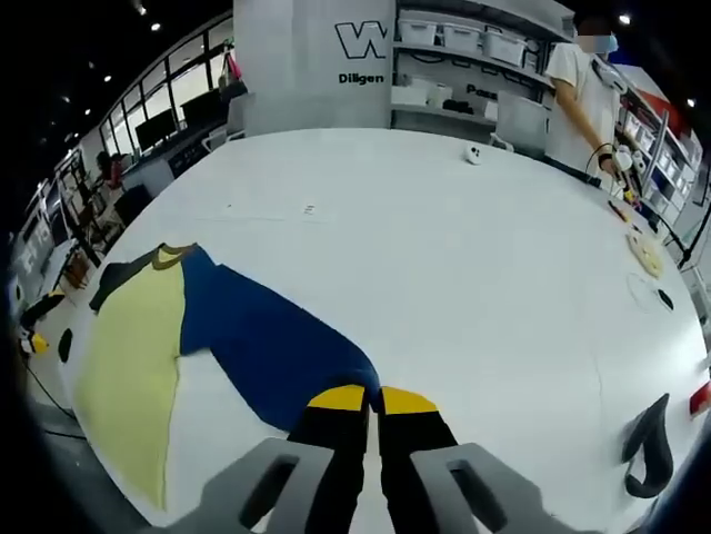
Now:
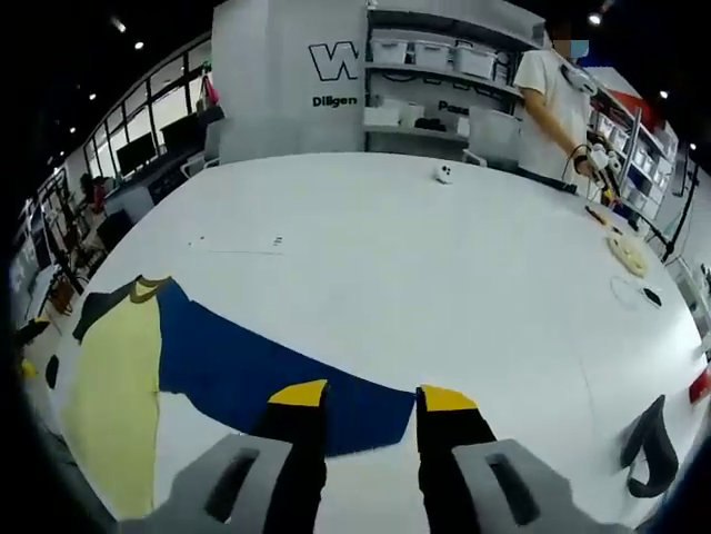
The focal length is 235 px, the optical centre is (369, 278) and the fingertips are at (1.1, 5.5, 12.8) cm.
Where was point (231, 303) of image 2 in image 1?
[260, 265]
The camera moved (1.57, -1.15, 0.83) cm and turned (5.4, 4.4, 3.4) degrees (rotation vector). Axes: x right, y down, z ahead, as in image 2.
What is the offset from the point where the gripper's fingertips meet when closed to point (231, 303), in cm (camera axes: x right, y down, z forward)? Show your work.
Same point in image 1: (260, 265)
Lens distortion: too large to triangulate
Depth ≈ 29.3 cm
Right of the camera ≈ -19.8 cm
Down from the camera ≈ 3.5 cm
From the fingertips = (right, down, depth) − fingertips = (-19.8, 3.5, 29.3) − (1.1, 5.5, 12.8) = (-20.9, -2.0, 16.5) cm
If I closed now, would that point be between the fingertips? no
